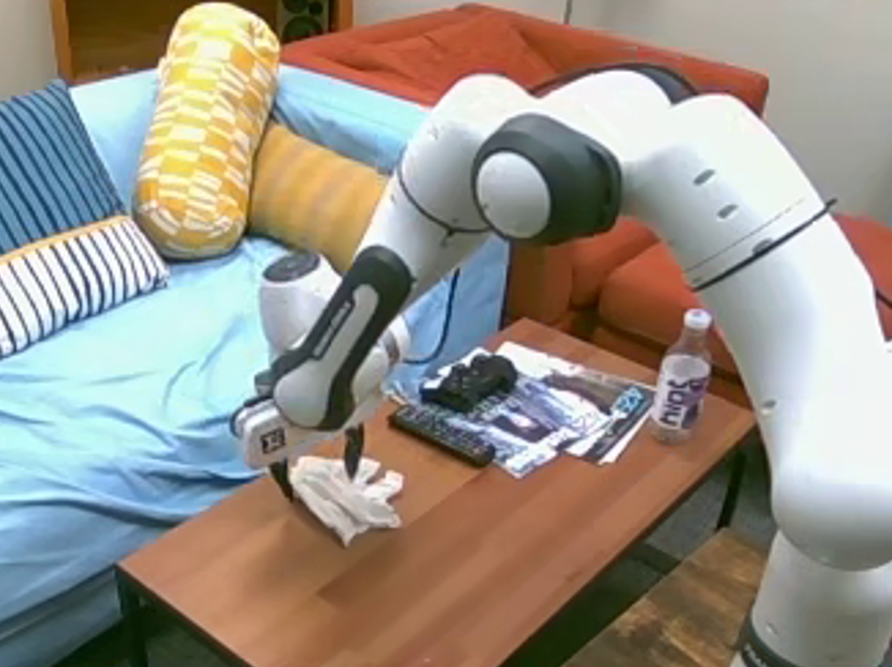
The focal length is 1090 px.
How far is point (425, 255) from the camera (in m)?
1.000
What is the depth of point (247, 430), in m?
1.288
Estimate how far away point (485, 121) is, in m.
0.903
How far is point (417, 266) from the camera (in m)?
1.004
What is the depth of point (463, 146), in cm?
91.7
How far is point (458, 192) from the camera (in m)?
0.944
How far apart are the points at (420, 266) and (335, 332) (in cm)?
11.4
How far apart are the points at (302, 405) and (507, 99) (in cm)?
37.8
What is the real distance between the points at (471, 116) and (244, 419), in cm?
50.7
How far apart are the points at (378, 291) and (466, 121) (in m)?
0.181
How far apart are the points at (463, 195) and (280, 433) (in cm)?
45.9
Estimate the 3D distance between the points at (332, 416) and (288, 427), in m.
0.196
